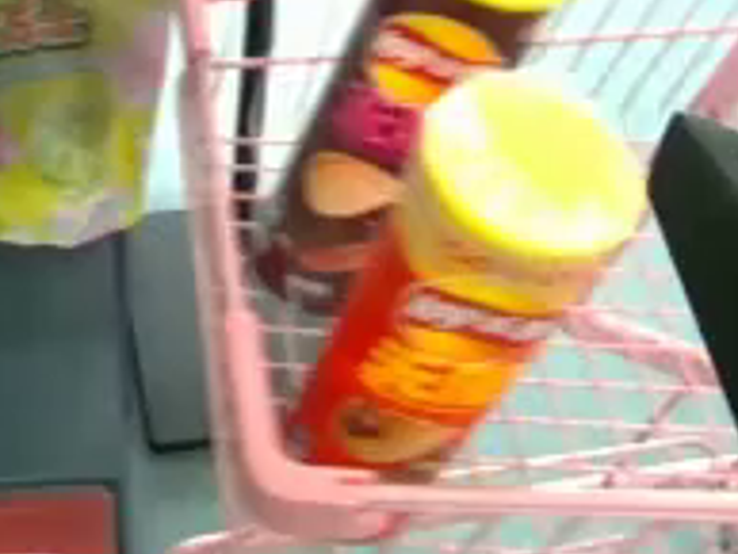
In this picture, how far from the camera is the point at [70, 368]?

Depth: 69.1 centimetres.

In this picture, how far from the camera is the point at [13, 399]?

Depth: 67.2 centimetres.

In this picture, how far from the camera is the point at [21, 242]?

Depth: 72.2 centimetres.

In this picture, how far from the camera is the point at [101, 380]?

Depth: 69.2 centimetres.

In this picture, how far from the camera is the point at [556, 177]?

Depth: 40.2 centimetres.

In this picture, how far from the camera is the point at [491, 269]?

Depth: 40.4 centimetres.

